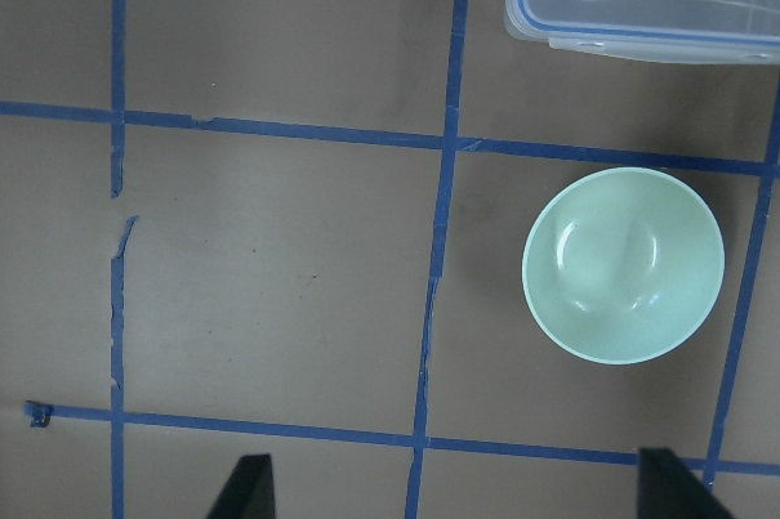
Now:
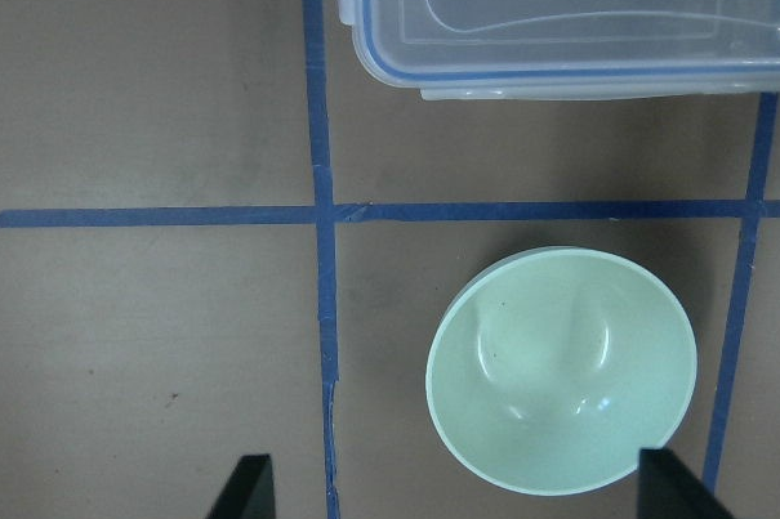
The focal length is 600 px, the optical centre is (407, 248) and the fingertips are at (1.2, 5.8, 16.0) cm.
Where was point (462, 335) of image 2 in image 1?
[545, 243]
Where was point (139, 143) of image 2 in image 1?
[322, 78]
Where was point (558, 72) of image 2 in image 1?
[644, 33]
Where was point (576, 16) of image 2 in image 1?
out of view
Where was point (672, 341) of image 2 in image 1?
[706, 252]
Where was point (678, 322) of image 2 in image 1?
[713, 236]
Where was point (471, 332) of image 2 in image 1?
[551, 243]
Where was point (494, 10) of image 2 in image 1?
out of view
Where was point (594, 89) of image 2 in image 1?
[667, 47]
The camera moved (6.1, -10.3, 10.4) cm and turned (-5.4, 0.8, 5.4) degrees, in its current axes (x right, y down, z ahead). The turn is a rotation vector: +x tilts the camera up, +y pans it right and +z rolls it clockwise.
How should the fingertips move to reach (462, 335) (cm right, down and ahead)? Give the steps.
Match in image 1: (545, 243)
Lens distortion: small
Without the rotation = (545, 243) rotated by (5.4, -0.8, -5.4) degrees = (533, 174)
Parallax in y = 174 - 335 = -161 px
Pixels from centre = 174 - 248 = -74 px
Depth = (focal length × move down - pixels from centre × move ahead) / parallax = (600 × (-10.3) - (-74) × 10.4) / (-161) = (-6180 - (-769.6)) / (-161) = -5410.4 / (-161) = 33.6 cm
Right of the camera = (x - centre x) × depth / focal length = (462 - 407) × 33.6 / 600 = 3.1 cm
Down from the camera = (y - centre y) × depth / focal length = (335 - 248) × 33.6 / 600 = 4.9 cm
From the fingertips = (right, down, depth) - fingertips = (3.1, 4.9, 33.6) - (1.2, 5.8, 16.0) = (1.9, -0.9, 17.6) cm
Between the fingers? no
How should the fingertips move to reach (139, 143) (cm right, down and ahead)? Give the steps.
Match in image 1: (322, 78)
Lens distortion: small
Without the rotation = (322, 78) rotated by (5.4, -0.8, -5.4) degrees = (292, 24)
Parallax in x = 292 - 139 = 153 px
Pixels from centre = 292 - 407 = -115 px
Depth = (focal length × move right - pixels from centre × move ahead) / parallax = (600 × 6.1 - (-115) × 10.4) / 153 = (3660 - (-1196)) / 153 = 4856 / 153 = 31.7 cm
Right of the camera = (x - centre x) × depth / focal length = (139 - 407) × 31.7 / 600 = -14.2 cm
Down from the camera = (y - centre y) × depth / focal length = (143 - 248) × 31.7 / 600 = -5.5 cm
From the fingertips = (right, down, depth) - fingertips = (-14.2, -5.5, 31.7) - (1.2, 5.8, 16.0) = (-15.4, -11.3, 15.7) cm
Between the fingers? no
